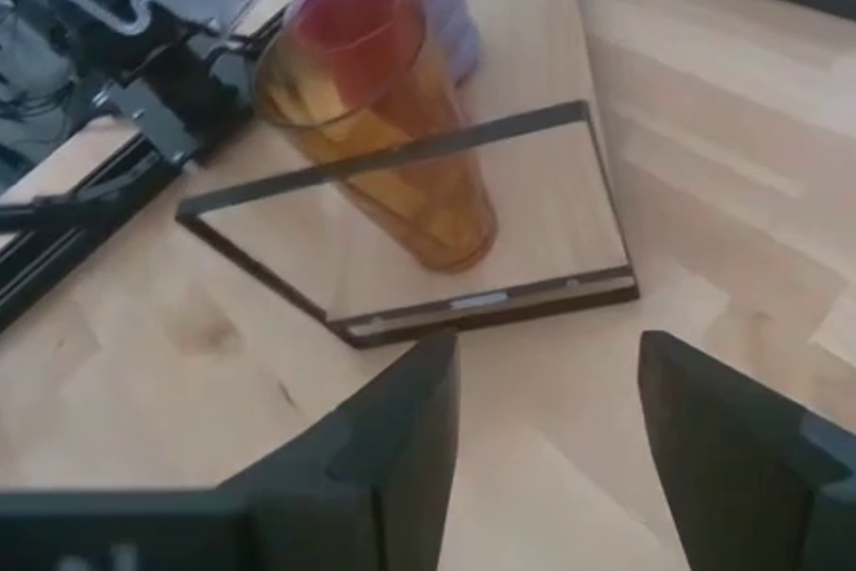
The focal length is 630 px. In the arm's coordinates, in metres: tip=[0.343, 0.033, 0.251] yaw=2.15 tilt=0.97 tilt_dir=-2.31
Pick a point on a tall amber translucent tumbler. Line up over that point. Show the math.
Tall amber translucent tumbler: pixel (427, 205)
Going straight down, the gripper lands at: (697, 552)
Gap right in the picture ≈ -0.104 m
Gap up in the picture ≈ 0.157 m
Picture right, in the arm's axes = (cos(yaw), sin(yaw)) = (cos(2.15), sin(2.15)) = (-0.547, 0.837)
Picture up, in the arm's axes = (-sin(yaw), cos(yaw)) = (-0.837, -0.547)
Move = gap right * picture right + gap up * picture up = -0.104 * (-0.547, 0.837) + 0.157 * (-0.837, -0.547) = (-0.075, -0.173) m
Goal = tip + move = (0.343, 0.033) + (-0.075, -0.173) = (0.268, -0.140) m
Distance to move = sqrt((-0.075)^2 + (-0.173)^2) = 0.189 m
Lined up already (within 0.02 m)? 0.189 >= 0.02, so no
